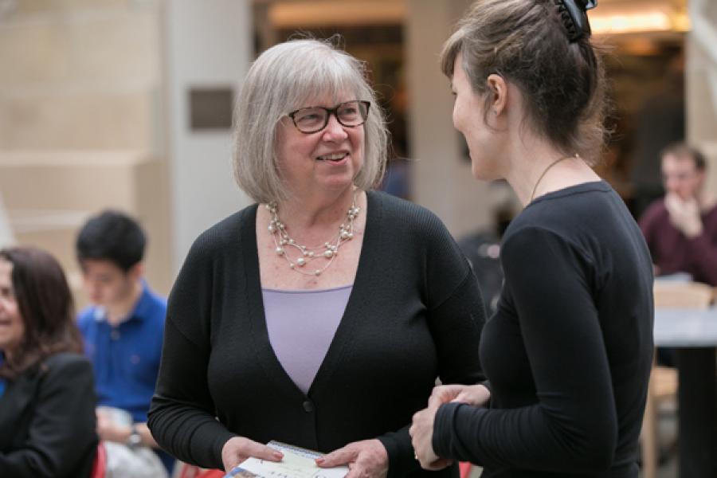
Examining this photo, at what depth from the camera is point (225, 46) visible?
1641cm

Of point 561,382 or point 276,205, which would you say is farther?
point 276,205

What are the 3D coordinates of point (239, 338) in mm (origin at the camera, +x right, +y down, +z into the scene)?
(-254, 213, 4945)

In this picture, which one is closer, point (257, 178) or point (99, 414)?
point (257, 178)

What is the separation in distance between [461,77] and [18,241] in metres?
12.3

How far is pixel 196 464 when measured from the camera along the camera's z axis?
5129 millimetres

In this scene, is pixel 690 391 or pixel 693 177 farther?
pixel 693 177

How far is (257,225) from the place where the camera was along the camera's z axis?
525cm

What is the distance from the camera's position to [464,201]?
2175 centimetres

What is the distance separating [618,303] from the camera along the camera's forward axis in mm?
3709

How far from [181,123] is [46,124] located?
3.45ft

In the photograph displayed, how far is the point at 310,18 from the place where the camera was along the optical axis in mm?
26406

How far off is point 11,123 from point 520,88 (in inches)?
521

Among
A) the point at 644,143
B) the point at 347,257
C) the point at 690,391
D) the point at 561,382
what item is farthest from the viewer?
the point at 644,143

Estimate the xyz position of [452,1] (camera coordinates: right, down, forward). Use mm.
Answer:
(847, -2152, 20984)

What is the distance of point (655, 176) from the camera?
64.3 feet

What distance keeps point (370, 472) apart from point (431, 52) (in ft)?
54.7

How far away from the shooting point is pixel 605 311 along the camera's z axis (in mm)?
3695

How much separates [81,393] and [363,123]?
1.66 m

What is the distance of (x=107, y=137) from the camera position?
631 inches

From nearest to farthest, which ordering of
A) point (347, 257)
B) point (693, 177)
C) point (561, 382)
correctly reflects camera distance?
1. point (561, 382)
2. point (347, 257)
3. point (693, 177)

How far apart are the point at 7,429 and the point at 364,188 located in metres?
1.59

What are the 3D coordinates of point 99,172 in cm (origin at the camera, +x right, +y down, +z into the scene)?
(-176, -45, 1572)
